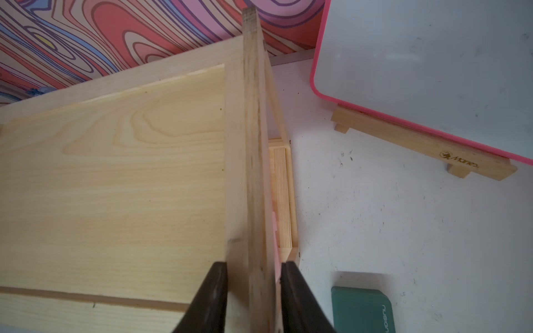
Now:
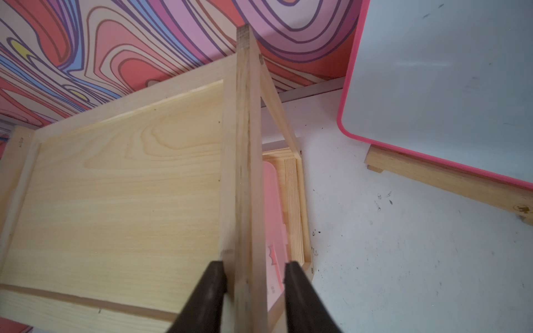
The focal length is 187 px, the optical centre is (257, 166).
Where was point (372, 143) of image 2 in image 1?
[339, 103]
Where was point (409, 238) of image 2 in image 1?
[363, 188]
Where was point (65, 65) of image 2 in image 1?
[28, 1]
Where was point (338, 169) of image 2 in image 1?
[310, 130]
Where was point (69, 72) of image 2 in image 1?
[33, 11]
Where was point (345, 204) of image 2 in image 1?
[313, 161]
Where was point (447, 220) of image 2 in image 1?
[393, 172]
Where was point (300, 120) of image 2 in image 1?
[279, 84]
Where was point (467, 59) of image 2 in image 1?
[412, 21]
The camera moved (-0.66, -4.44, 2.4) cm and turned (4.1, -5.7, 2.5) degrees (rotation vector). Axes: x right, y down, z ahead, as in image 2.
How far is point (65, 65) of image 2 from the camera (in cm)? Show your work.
Same point in image 1: (28, 1)
Lens distortion: small, but non-square pixels can throw off triangulation
Depth ~ 35.7 cm
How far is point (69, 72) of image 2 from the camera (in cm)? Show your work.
Same point in image 1: (33, 11)
Lens distortion: small, but non-square pixels can throw off triangulation
Depth ~ 37.3 cm
